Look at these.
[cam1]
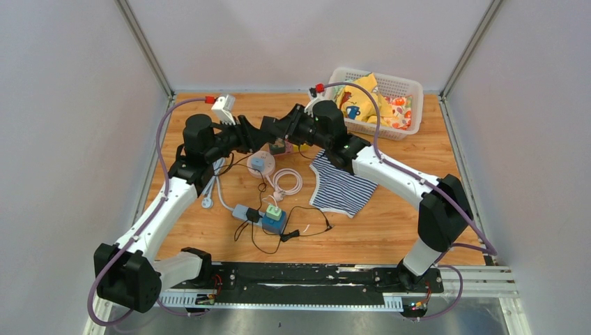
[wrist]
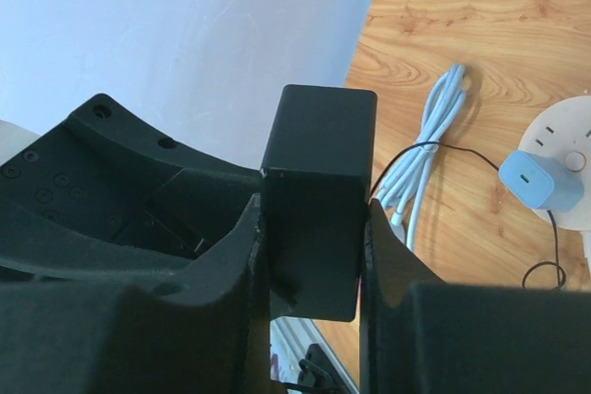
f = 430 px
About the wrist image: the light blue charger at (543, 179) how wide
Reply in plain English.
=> Approximately 5.7 centimeters.
